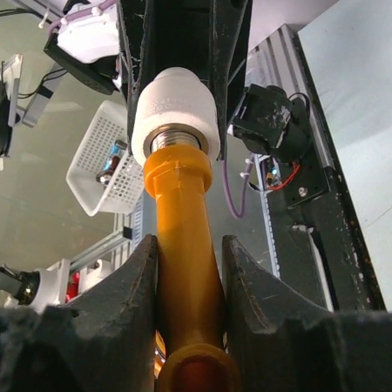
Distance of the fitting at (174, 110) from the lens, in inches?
Approximately 6.5 in.
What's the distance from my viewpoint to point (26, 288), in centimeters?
97.7 cm from the camera.
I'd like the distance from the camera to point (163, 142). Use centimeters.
It's 16.5 cm away.
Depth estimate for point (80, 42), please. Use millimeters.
It's 486 mm away.
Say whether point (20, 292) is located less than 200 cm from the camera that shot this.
yes
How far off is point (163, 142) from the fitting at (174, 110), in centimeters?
Roughly 1.5 cm.
